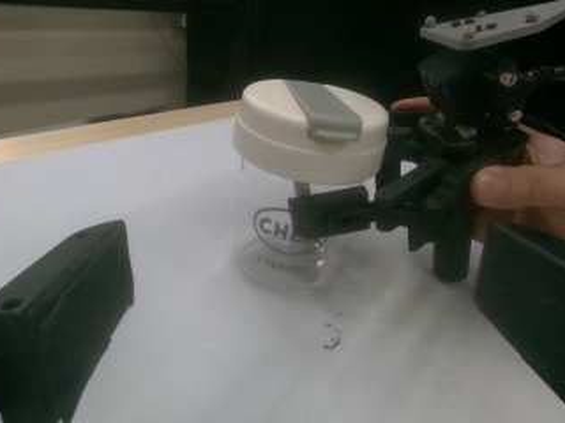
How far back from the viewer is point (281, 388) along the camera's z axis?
0.613 ft

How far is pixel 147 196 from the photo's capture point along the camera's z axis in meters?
0.314

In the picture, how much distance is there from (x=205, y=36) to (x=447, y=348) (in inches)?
68.44

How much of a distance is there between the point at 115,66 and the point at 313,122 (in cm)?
169.3

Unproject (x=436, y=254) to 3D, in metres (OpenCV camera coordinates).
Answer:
(0.096, 0.027, 0.243)

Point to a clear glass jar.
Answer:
(286, 252)

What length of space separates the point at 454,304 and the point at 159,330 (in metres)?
0.191

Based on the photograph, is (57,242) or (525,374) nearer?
(525,374)

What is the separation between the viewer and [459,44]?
0.552ft

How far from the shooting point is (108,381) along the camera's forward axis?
0.573 feet

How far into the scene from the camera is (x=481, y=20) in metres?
0.193

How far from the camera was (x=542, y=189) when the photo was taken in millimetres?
178

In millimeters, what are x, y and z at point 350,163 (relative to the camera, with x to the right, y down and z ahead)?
(32, -23, 184)

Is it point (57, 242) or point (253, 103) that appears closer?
point (253, 103)

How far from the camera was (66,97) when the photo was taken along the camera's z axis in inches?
58.61

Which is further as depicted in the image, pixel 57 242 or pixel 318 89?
pixel 57 242

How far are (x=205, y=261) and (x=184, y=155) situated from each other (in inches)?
6.52

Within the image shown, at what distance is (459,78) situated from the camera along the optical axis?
18.1 cm
